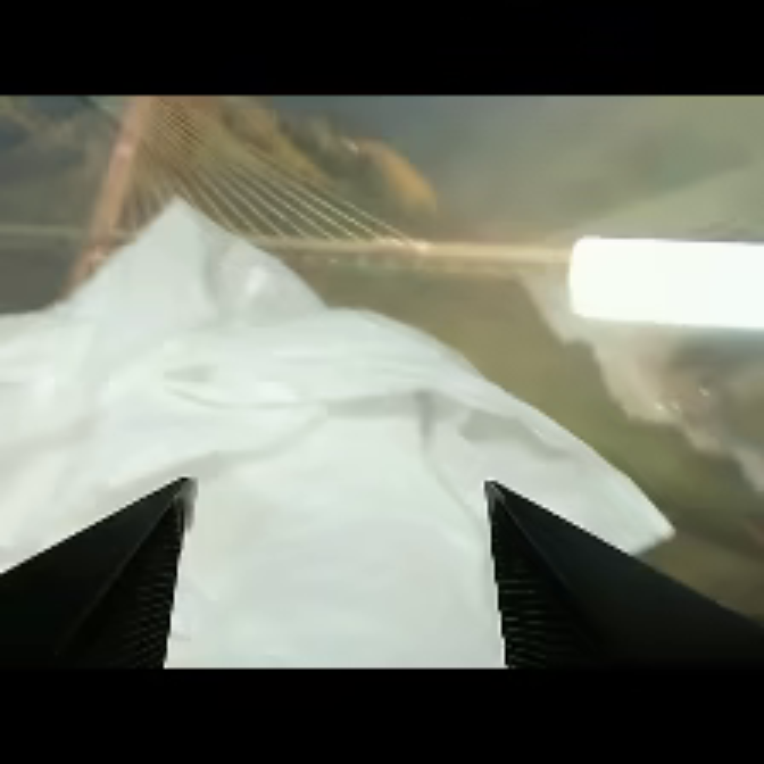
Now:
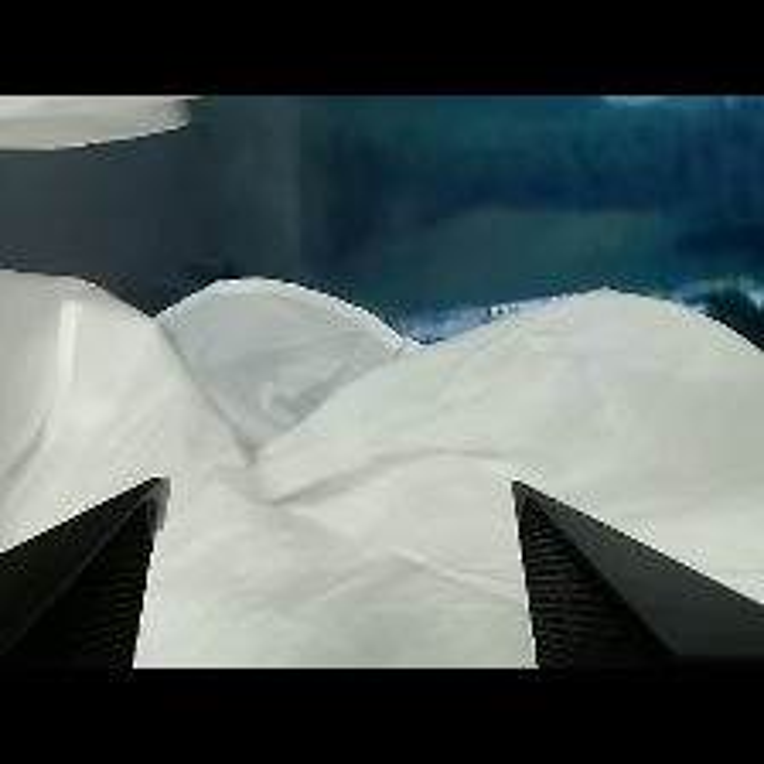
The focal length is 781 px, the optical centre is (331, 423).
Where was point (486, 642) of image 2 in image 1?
out of view
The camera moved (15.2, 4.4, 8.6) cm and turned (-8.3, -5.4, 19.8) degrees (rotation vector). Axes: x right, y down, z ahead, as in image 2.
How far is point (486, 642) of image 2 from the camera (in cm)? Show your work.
Same point in image 1: out of view, so can't triangulate
Depth by eye: about 30.1 cm
